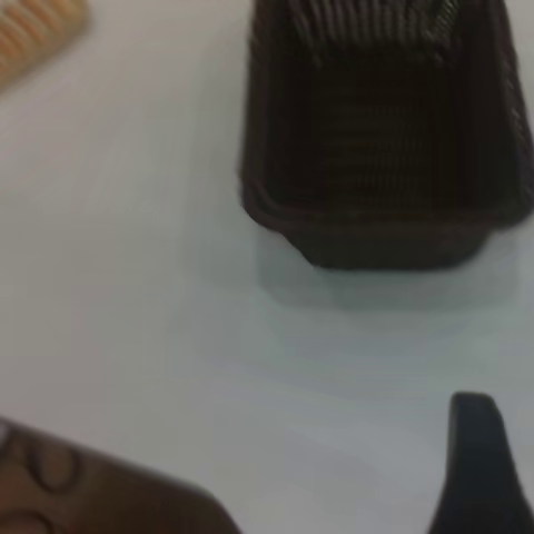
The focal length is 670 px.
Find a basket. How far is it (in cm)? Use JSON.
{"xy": [389, 155], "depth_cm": 57.9}
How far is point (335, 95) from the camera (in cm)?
61.5
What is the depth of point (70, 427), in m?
0.45
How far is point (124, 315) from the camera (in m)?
0.50
